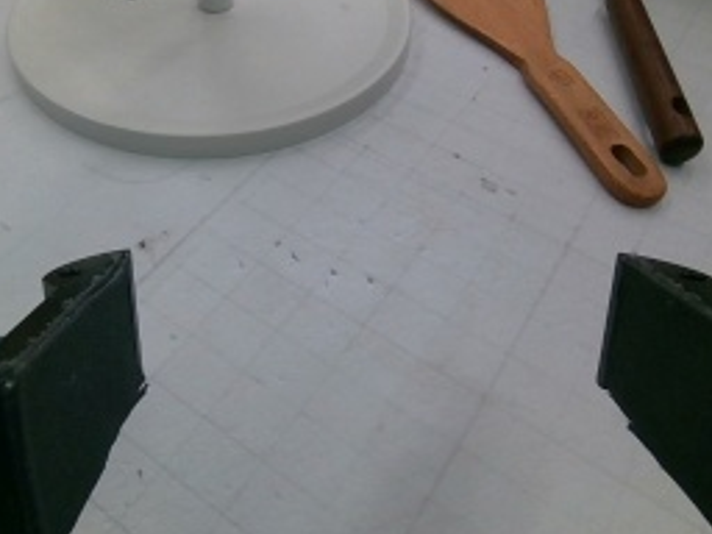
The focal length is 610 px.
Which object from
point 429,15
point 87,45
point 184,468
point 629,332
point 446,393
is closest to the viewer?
point 629,332

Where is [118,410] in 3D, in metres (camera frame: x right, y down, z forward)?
(-0.036, 0.022, 0.090)

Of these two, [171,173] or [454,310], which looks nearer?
[454,310]

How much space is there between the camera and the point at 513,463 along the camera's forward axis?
0.637 feet

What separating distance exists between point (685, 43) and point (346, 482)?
307mm

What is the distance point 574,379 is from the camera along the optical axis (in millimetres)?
214

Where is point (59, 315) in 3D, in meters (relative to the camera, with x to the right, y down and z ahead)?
(-0.038, 0.006, 0.075)

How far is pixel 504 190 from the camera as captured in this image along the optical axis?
26.3cm

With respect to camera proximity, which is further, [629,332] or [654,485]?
[654,485]

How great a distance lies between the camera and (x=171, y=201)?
0.802 ft

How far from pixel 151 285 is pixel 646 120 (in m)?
0.235

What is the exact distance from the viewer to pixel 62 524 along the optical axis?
0.072 metres

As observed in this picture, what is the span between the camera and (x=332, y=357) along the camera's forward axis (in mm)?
210

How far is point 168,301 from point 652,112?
0.233 m

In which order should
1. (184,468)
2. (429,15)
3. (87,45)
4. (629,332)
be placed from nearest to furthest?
(629,332) → (184,468) → (87,45) → (429,15)

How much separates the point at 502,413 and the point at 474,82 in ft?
0.574

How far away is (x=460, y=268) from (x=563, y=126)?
99mm

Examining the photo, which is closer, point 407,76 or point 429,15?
point 407,76

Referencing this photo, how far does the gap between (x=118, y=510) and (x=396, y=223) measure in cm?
14.5

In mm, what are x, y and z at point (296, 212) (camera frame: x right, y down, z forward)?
(-25, -22, 247)

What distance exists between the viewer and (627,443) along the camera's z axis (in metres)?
0.202

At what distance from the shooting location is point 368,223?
24.6 cm

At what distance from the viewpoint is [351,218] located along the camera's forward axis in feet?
0.811
